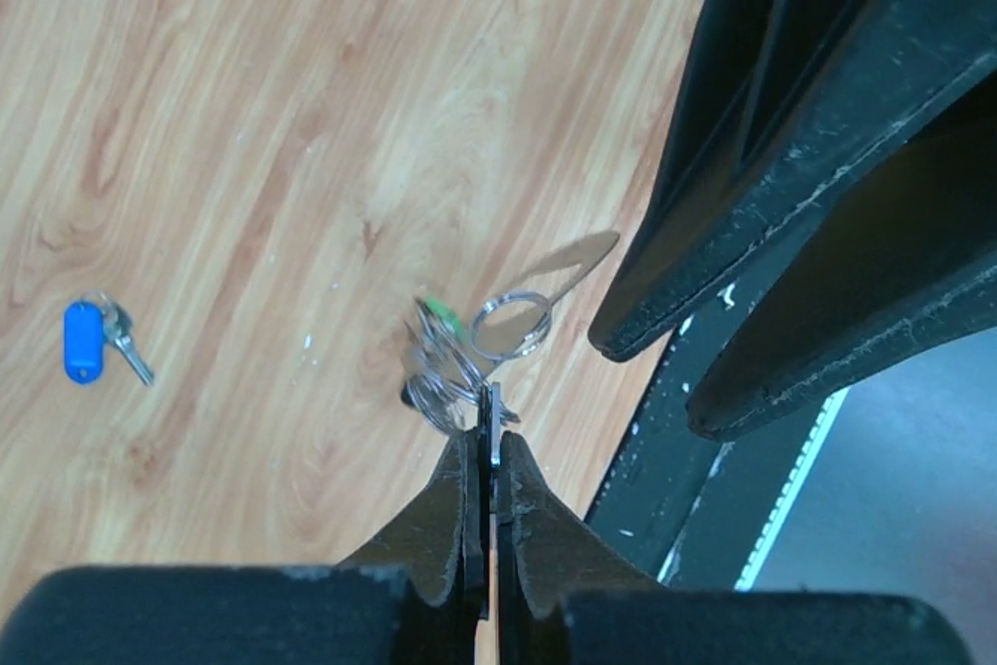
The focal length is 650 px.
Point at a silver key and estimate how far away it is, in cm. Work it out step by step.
Pixel: (116, 315)
Endpoints: (108, 303), (137, 376)
Size in pixels = sqrt((137 - 108)^2 + (376 - 303)^2) = 79 px
Actual size ≈ 4.7 cm
Distance = focal length * actual size / size in pixels = 650 * 4.7 / 79 = 38.7 cm
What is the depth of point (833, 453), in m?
0.451
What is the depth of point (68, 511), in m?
0.394
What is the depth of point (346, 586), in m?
0.033
